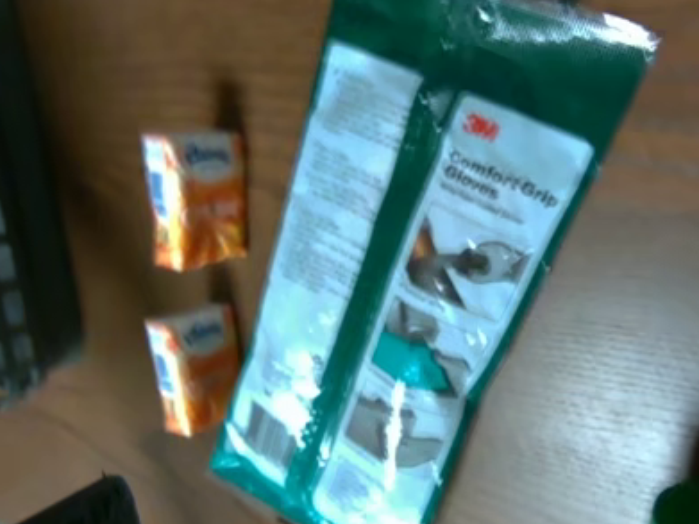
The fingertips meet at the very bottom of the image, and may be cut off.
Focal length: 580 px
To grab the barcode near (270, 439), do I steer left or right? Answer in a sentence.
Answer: For alignment with the barcode near (270, 439), the direction of travel is left.
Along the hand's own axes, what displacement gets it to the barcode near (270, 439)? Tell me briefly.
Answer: You'd move 0.086 meters left, 0.134 meters down and 0.199 meters forward.
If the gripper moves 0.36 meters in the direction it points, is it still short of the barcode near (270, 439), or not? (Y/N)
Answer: N
